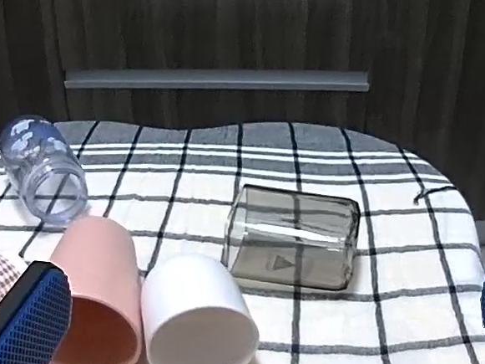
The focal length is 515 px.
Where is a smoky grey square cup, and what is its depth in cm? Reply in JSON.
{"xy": [291, 234], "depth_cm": 35.7}
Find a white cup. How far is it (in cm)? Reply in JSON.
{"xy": [196, 321], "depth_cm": 26.6}
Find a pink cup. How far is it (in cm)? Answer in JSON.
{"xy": [97, 297], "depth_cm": 26.2}
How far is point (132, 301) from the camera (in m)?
0.28
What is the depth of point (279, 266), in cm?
36.6
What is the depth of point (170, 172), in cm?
51.9
